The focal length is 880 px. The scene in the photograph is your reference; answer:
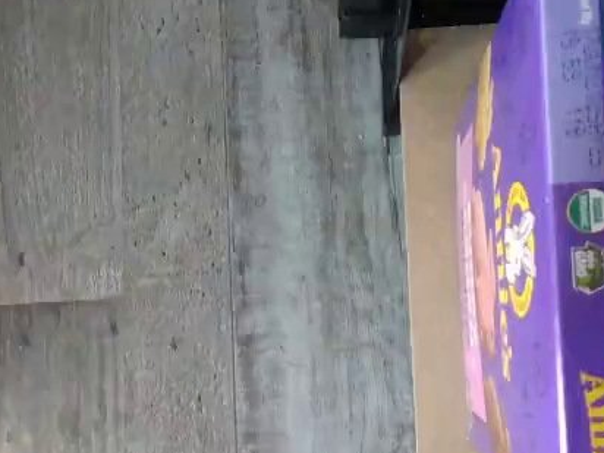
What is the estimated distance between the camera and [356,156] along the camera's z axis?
0.472 metres

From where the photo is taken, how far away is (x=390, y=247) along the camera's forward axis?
18.23 inches

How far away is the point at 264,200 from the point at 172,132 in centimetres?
6.2

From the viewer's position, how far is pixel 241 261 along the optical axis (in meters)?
0.466

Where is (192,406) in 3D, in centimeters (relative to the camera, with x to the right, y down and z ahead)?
(-5.6, 9.3, 45.7)

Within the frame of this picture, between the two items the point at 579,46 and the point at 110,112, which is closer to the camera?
the point at 579,46

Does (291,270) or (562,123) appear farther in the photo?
(291,270)

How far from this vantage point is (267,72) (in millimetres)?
482

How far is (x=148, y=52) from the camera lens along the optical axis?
487 mm

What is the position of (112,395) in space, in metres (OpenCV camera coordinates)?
(-0.098, 0.087, 0.461)

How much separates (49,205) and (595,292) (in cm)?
35.3

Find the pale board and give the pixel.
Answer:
(443,304)

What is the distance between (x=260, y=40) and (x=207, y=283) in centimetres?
13.6

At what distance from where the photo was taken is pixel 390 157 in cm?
46.9

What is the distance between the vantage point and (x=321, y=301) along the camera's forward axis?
46.1 cm

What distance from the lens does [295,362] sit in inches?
18.00

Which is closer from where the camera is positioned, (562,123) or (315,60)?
(562,123)

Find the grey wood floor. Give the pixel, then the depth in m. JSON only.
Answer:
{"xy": [115, 217], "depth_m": 0.474}

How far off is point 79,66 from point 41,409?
183 millimetres
